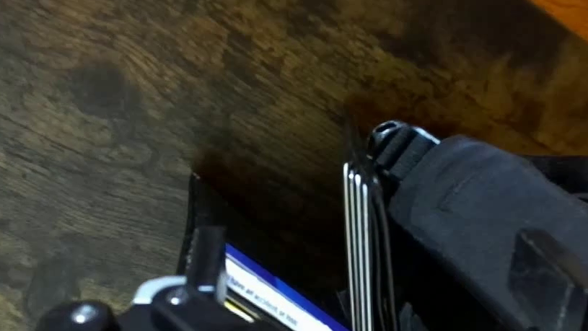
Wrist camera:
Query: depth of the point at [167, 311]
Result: 11 centimeters
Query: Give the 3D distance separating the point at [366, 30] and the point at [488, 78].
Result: 7 centimeters
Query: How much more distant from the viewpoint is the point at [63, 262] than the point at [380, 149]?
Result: 4 centimeters
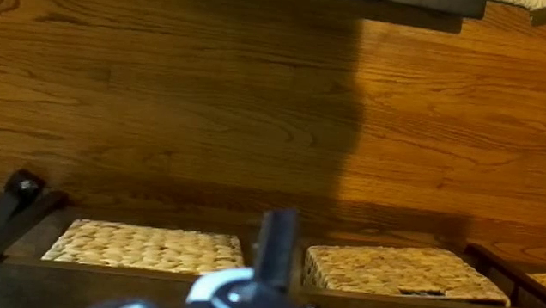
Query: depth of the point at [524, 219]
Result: 141 centimeters
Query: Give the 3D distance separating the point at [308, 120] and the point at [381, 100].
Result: 16 centimeters
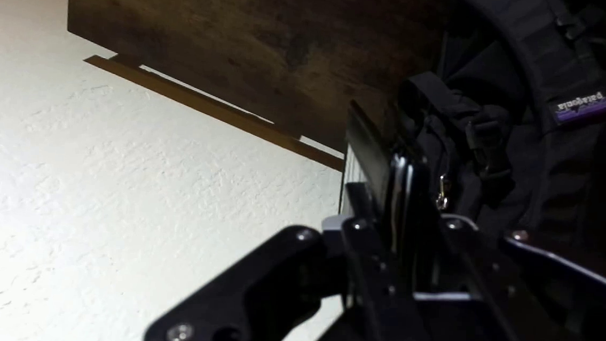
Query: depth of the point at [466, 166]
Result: 30 centimeters
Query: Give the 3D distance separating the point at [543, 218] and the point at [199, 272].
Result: 28 centimeters
